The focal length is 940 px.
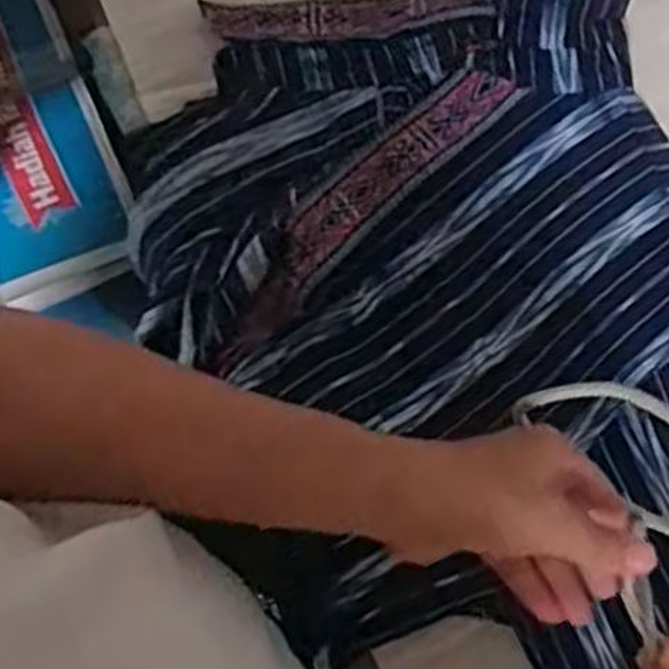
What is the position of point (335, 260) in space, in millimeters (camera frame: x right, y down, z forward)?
(2, -48, 595)

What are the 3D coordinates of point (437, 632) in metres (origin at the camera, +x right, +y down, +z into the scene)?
(0.061, 0.166, 0.559)

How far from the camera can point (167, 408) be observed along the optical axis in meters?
0.437

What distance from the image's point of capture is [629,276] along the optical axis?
0.603 m

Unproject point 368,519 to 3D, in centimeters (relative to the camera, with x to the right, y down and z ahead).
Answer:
(1.8, 8.4, 45.5)

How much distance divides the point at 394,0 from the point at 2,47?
0.374 m

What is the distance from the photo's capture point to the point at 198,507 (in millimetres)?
456

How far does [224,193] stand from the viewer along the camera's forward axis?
611 mm

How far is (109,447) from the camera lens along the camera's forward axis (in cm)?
43.6

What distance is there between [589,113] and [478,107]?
0.077 meters

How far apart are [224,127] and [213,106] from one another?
21 mm

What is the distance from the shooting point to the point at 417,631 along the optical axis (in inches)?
22.06

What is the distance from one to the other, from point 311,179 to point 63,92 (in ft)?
1.055

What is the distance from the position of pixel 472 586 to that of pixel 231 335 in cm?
20.6

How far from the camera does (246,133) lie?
615mm

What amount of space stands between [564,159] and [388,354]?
17.8 centimetres

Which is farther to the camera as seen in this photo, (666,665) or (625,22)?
(625,22)

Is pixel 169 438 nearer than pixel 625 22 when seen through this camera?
Yes

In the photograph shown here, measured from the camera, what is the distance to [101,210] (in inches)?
30.45

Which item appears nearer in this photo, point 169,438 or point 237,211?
point 169,438

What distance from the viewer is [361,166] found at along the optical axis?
0.610 meters
